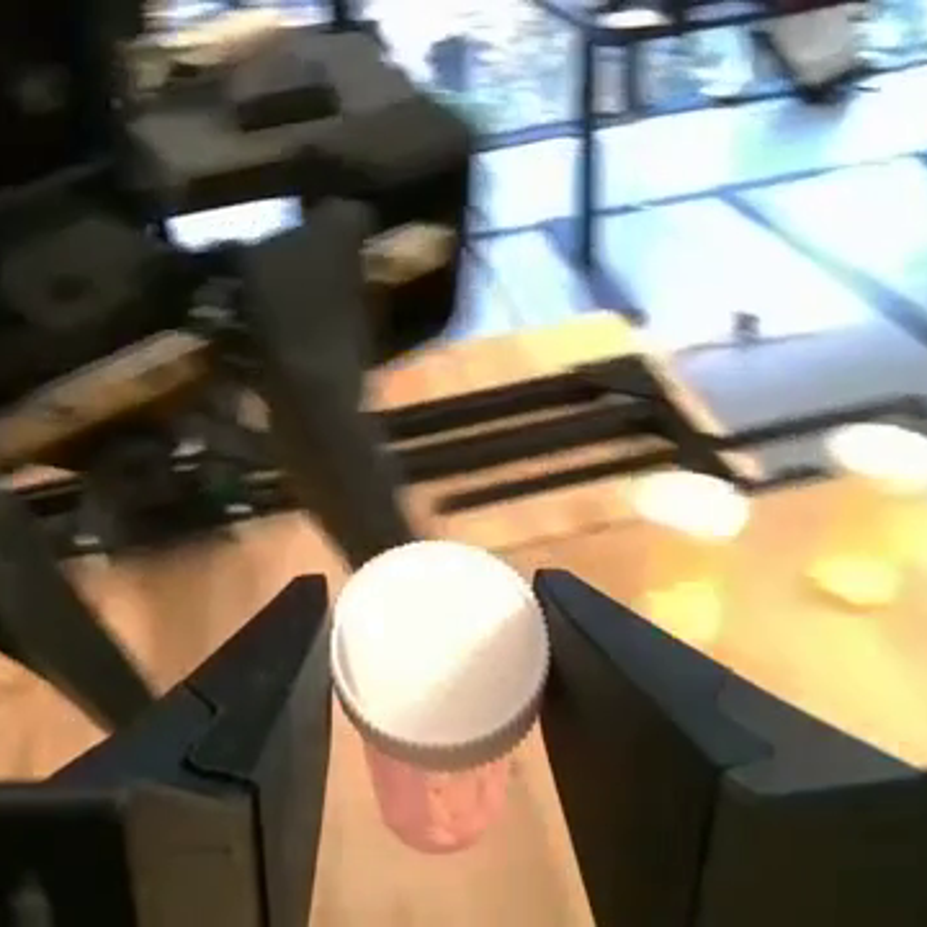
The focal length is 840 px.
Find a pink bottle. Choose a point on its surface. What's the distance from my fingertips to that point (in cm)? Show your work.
Where the fingertips would meet: pixel (440, 606), depth: about 10.9 cm
Pink bottle: pixel (436, 632), depth: about 9.3 cm
Ahead = object depth - fingertip depth = 9.3 - 10.9 = -1.6 cm
Right of the fingertips: about -0.2 cm
Down from the fingertips: about 0.0 cm
Straight-line distance = sqrt(ahead^2 + right^2 + down^2) = sqrt((-1.6)^2 + (-0.2)^2 + 0.0^2) = 1.6 cm
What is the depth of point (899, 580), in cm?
29.3
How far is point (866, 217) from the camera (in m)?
2.63
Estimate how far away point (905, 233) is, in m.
2.52
